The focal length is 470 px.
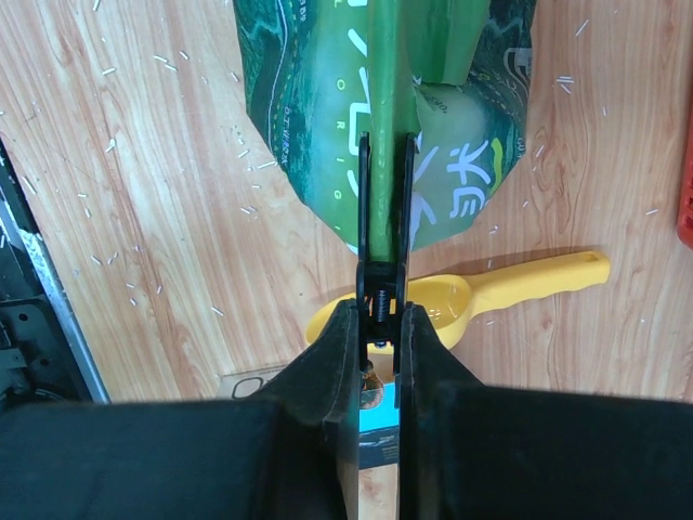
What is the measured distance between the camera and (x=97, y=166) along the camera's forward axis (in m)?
0.323

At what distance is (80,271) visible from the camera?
0.354 m

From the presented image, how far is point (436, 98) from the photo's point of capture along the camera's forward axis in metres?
0.165

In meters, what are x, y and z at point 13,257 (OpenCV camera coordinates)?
(-0.237, -0.002, 0.347)

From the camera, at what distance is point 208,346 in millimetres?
382

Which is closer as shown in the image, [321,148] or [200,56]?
[321,148]

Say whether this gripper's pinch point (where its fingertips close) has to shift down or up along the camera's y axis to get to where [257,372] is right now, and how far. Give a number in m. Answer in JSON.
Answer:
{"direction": "down", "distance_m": 0.075}

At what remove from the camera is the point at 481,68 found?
0.198 metres

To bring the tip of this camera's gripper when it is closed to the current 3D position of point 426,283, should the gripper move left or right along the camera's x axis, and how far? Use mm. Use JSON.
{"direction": "right", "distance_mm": 56}

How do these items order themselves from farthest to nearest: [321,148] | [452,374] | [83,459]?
[321,148] → [452,374] → [83,459]

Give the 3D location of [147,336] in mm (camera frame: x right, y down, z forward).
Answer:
(-156, 60, 377)

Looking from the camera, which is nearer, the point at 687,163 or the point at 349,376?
the point at 349,376

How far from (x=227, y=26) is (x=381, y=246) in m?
0.218

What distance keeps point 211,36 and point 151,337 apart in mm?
229

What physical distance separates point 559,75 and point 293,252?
0.223m

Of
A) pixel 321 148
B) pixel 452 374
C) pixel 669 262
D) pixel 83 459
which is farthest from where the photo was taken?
pixel 669 262

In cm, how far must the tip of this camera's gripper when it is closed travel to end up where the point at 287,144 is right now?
9.1

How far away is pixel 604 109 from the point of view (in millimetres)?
310

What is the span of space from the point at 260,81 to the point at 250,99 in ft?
0.049

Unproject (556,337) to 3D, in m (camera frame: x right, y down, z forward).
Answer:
(0.179, 0.066, 0.384)

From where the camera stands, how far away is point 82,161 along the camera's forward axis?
1.056ft

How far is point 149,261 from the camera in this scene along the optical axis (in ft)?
1.153

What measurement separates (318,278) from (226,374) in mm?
117

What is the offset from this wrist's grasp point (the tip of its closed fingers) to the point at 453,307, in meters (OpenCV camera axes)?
(0.071, 0.016, 0.175)

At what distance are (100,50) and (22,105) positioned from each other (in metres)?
0.064

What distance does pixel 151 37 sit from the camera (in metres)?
0.292

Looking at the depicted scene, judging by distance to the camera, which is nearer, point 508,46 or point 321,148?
point 321,148
